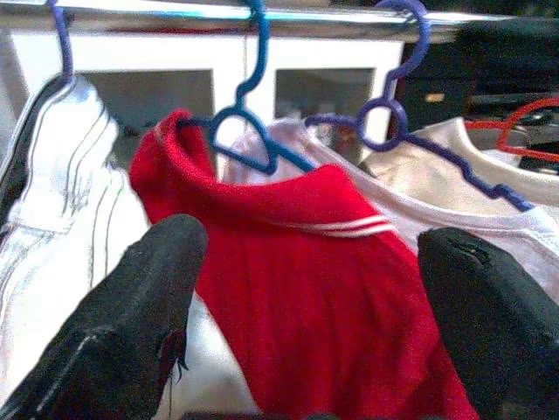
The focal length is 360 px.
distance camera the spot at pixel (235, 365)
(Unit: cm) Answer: Roughly 16.9 cm.
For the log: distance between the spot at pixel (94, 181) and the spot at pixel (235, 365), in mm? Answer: Roughly 115 mm.
